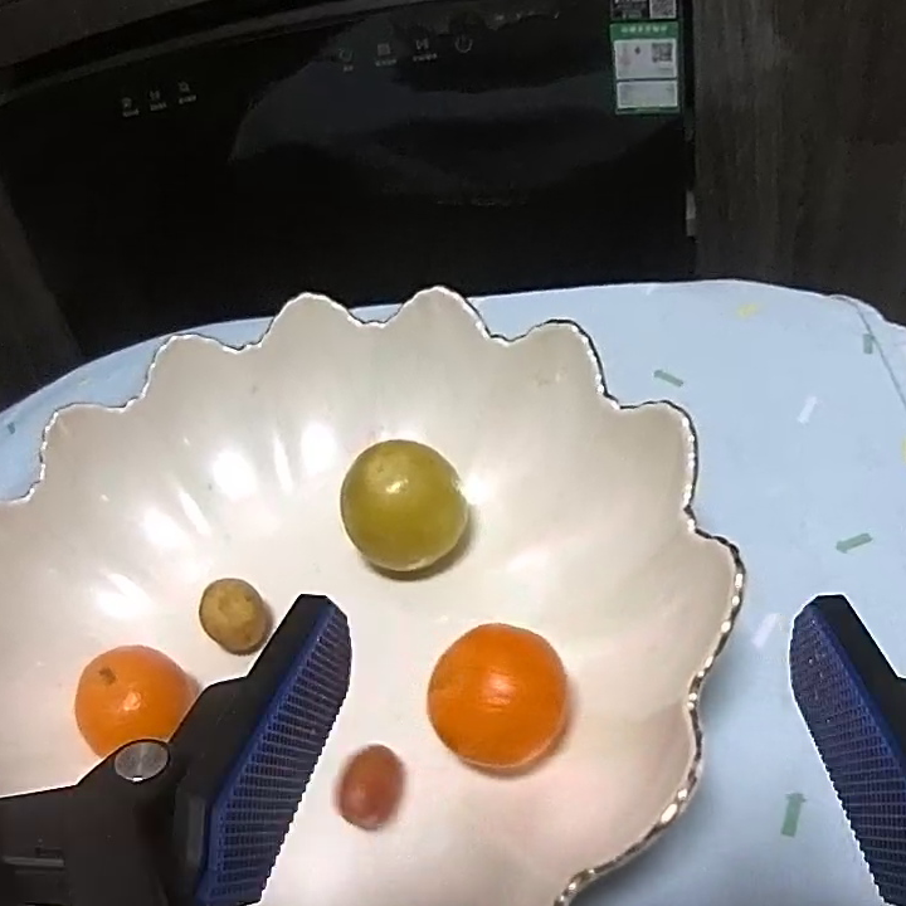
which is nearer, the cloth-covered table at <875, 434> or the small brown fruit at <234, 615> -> the small brown fruit
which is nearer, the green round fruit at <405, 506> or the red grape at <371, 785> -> the red grape
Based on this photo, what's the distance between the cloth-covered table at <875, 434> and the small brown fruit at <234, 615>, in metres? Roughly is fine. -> 0.27 metres
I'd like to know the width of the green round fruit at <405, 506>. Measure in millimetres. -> 45 millimetres
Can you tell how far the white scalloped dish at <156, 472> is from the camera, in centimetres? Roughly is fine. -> 30 centimetres
